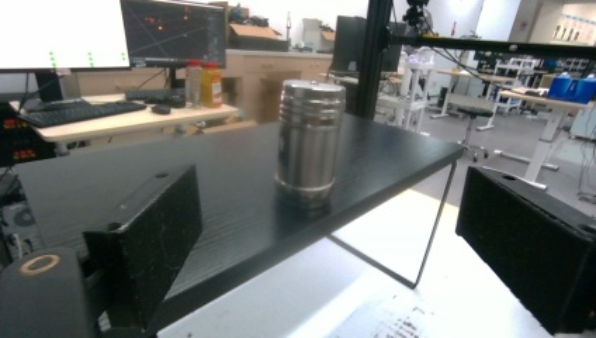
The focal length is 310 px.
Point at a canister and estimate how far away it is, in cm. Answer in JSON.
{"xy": [309, 144], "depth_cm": 18.7}
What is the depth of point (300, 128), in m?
0.184
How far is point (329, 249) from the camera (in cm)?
51.3
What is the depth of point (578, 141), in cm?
410.2
